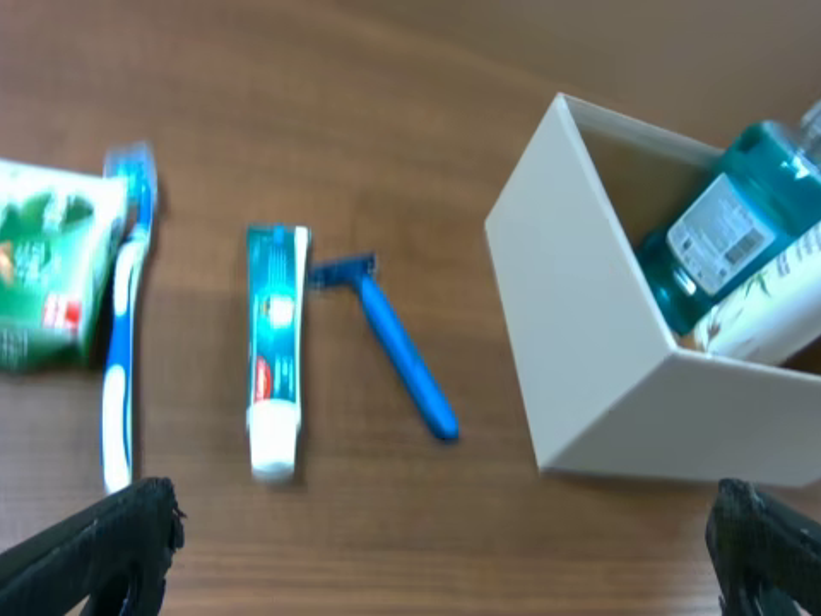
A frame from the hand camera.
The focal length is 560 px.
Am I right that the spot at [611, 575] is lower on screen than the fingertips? yes
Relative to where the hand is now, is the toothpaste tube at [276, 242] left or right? left
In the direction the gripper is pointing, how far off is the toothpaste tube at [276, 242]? 205 mm
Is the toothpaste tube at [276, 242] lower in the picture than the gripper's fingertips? no
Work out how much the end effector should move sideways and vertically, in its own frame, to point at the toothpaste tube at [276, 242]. 89 mm left; 24 mm down
